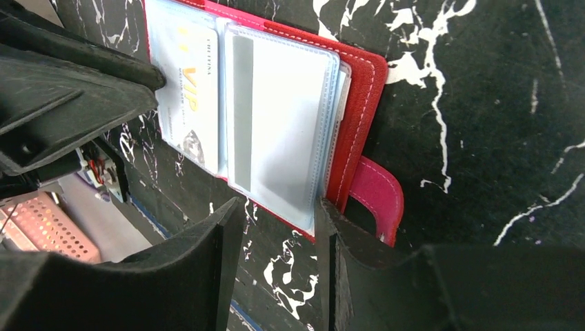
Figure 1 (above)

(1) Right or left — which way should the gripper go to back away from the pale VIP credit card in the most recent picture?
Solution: right
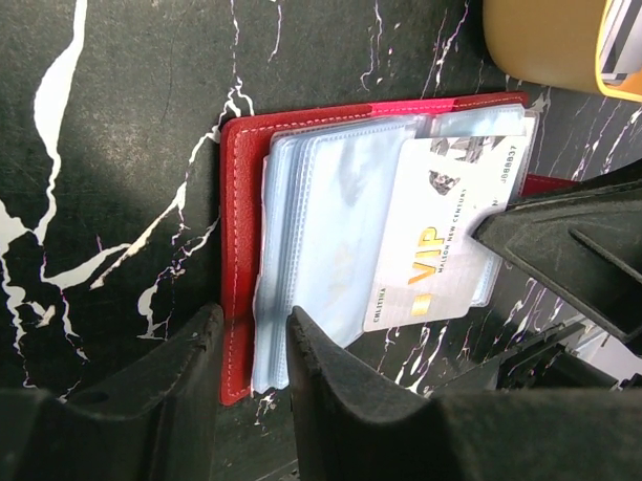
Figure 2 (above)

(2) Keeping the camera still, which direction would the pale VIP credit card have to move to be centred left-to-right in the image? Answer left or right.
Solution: left
